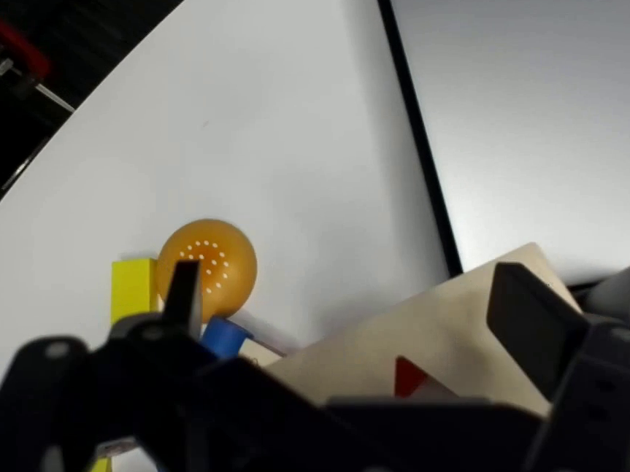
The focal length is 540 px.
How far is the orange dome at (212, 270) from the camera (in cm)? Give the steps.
Real span ≈ 6.7 cm
Edges: (166, 241), (249, 293)
Apparent span = √((249 - 166)² + (293 - 241)²) = 98 px
Distance = focal length × real span / apparent span = 540 × 6.7 / 98 = 36.9 cm
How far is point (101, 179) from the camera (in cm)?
40.2
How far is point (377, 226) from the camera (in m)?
0.337
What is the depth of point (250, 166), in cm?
37.0
